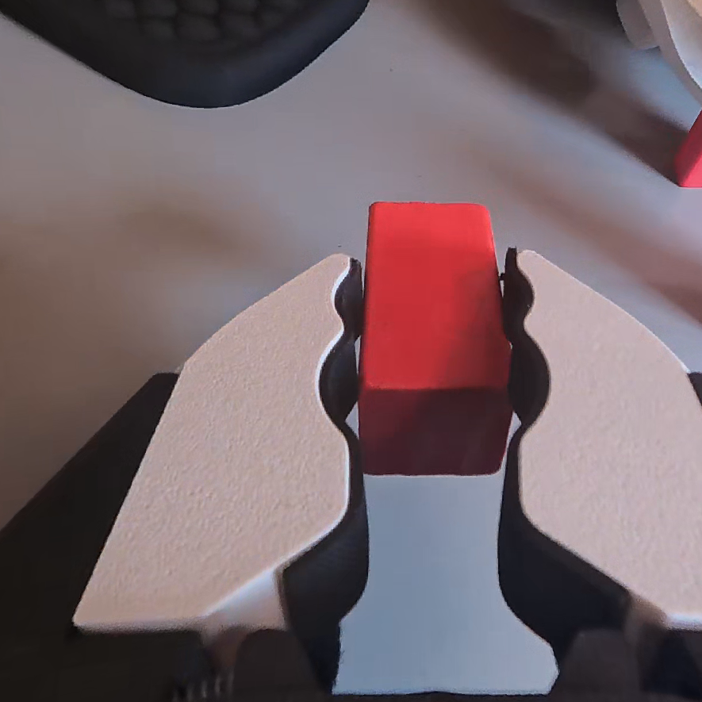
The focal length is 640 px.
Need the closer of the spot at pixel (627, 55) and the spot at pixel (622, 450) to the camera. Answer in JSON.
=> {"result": "spot at pixel (622, 450)"}
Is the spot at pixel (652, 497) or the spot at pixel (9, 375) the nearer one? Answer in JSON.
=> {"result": "spot at pixel (652, 497)"}
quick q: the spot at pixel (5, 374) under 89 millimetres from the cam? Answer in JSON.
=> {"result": false}
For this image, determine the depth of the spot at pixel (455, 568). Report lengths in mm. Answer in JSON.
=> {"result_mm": 185}
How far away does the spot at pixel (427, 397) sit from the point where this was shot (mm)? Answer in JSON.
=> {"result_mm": 120}
